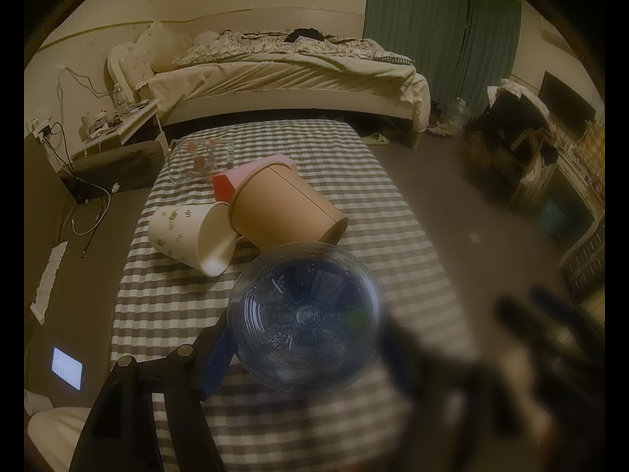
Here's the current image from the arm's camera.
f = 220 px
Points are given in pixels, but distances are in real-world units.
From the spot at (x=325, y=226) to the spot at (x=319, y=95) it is 1322 mm.
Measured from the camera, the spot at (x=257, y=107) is 1144 mm away.
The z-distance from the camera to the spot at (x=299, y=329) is 87 mm.
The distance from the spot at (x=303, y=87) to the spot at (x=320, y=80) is 116 mm.
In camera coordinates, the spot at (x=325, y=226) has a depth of 176 mm.
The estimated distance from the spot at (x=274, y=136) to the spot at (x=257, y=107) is 1009 mm.
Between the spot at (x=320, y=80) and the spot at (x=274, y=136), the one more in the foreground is the spot at (x=274, y=136).
